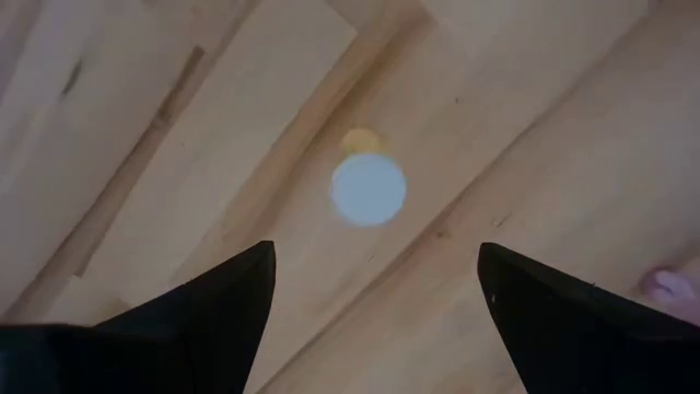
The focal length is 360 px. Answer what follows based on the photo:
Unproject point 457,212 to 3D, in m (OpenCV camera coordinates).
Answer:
(0.058, 0.007, 0.194)

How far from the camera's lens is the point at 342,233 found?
19.7 cm

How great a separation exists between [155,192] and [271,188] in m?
0.061

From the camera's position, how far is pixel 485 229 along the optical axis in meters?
0.198

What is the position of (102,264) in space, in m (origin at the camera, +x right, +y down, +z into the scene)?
(-0.144, 0.037, 0.202)

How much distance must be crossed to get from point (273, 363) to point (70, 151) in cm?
17.0

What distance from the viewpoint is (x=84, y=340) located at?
40mm

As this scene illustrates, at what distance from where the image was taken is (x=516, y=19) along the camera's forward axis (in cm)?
15.7

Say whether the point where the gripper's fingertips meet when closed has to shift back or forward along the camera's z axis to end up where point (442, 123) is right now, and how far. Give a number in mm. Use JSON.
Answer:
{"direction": "forward", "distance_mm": 65}

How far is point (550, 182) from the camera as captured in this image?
18.8 cm

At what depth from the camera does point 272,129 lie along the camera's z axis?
174 mm

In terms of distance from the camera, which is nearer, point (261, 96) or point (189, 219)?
point (261, 96)

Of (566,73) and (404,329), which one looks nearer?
(566,73)

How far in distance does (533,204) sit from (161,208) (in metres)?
0.201

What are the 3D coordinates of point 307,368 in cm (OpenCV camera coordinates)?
(-3.0, 11.2, 23.5)

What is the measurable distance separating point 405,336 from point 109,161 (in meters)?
0.196

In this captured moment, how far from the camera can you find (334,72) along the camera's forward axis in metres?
0.165

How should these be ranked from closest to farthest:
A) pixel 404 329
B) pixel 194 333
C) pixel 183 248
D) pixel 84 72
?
pixel 194 333, pixel 84 72, pixel 183 248, pixel 404 329

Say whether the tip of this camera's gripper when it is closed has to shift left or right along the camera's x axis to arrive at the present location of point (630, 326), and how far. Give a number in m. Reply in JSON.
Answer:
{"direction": "right", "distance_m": 0.037}

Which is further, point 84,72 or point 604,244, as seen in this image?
point 604,244

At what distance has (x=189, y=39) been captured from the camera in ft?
0.517

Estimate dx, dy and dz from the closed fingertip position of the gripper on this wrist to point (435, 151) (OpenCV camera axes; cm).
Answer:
(3.2, -4.4, 7.0)

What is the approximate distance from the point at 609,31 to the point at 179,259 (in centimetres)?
24.6

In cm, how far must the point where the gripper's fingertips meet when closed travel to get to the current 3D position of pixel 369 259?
9.6

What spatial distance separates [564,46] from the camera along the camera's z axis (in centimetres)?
16.2

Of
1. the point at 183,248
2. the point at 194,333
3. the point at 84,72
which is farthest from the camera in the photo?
the point at 183,248

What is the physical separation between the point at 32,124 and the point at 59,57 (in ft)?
0.123
